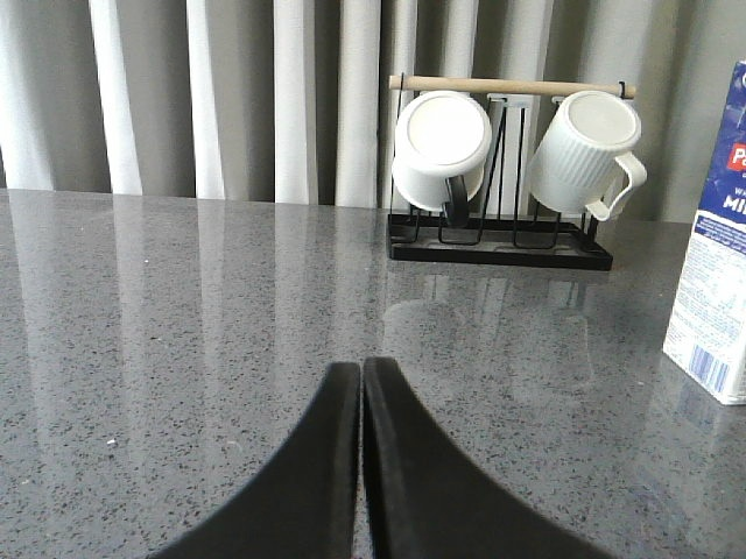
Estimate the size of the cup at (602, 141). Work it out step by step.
Actual size ≈ 11.4 cm
Edges: (565, 213), (623, 102)
Apparent size = √((623 - 565)² + (213 - 102)²) = 125 px
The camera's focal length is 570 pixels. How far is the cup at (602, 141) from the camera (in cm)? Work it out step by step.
Distance = focal length · actual size / apparent size = 570 · 11.4 / 125 = 52.0 cm
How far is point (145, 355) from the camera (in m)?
0.380
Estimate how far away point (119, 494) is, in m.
0.263
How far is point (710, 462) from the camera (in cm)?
30.0
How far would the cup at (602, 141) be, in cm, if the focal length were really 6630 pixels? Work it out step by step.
Distance = focal length · actual size / apparent size = 6630 · 11.4 / 125 = 604.7 cm
